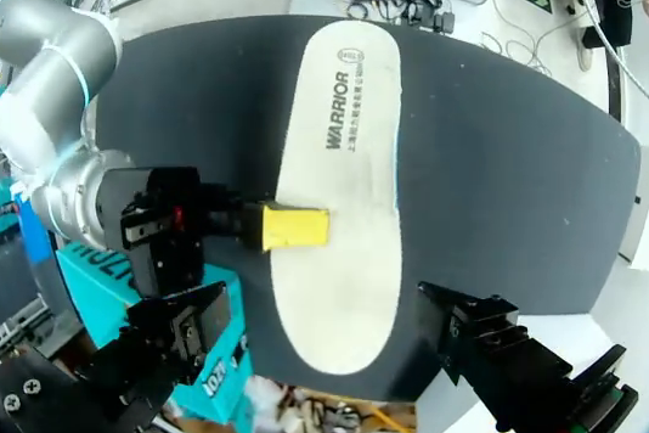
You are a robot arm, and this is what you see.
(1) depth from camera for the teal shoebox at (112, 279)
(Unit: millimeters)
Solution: Roughly 297 millimeters.
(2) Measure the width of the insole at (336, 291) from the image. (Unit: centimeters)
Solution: Around 7.1 centimeters, I'd say.
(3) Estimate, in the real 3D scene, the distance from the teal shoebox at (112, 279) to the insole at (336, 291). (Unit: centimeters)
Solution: Somewhere around 38.0 centimeters.
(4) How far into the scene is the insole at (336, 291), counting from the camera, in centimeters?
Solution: That's 15.6 centimeters.
